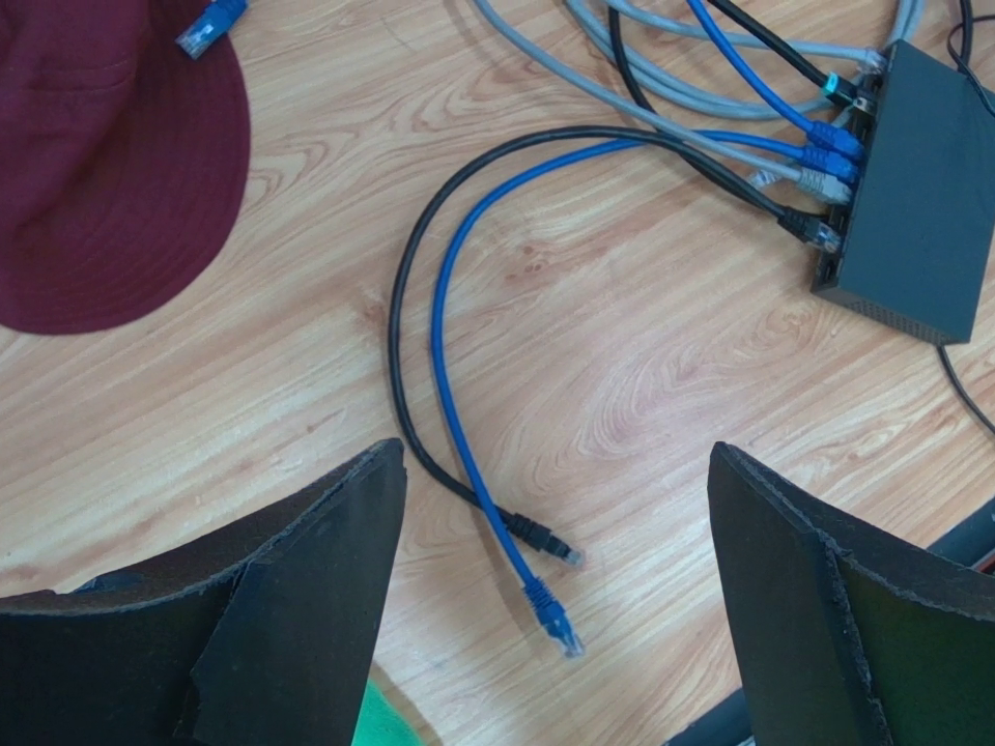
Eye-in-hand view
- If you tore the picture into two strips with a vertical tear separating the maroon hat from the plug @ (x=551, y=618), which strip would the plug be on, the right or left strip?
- Right.
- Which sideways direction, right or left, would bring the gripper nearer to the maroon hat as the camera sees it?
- Left.
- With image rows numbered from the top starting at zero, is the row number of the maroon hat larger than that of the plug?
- No.
